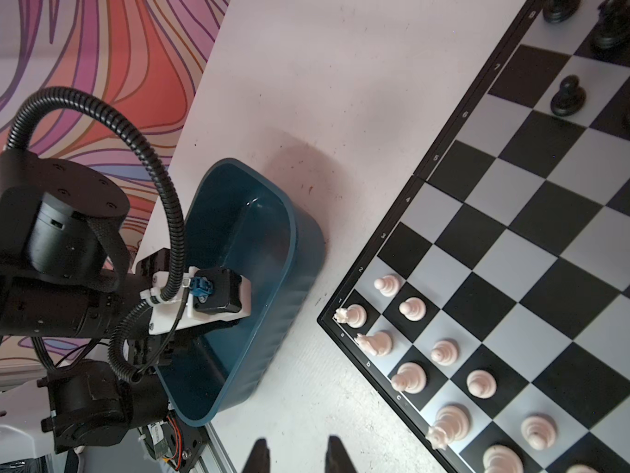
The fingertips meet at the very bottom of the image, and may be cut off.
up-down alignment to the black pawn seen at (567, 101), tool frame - Up 9.2 centimeters.
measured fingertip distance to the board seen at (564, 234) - 19.7 centimeters.
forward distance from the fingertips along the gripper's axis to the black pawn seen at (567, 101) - 14.2 centimeters.
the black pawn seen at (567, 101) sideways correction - Right 16.2 centimeters.
